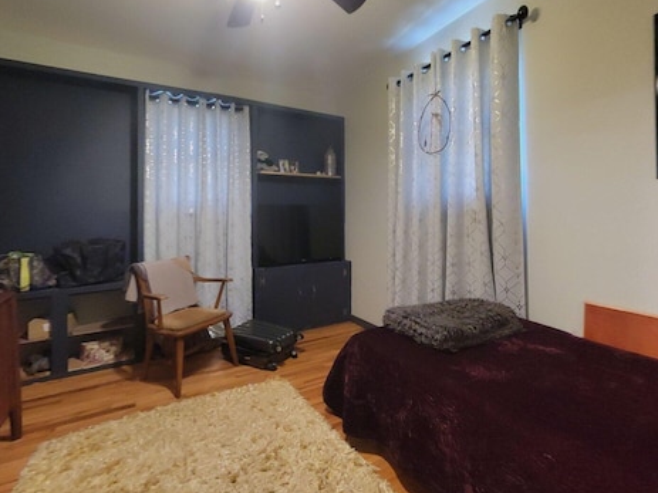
distance from camera to the chair seat cushion near (192, 317) (feet)? No need to be exact. Return JSON.
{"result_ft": 8}
How far does the camera sit from the spot at pixel (547, 121) (feet)? No need to be exact. Return JSON.
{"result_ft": 6}
Depth reading at the spot at pixel (577, 85) (feet)? No need to be exact. Return JSON.
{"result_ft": 6}
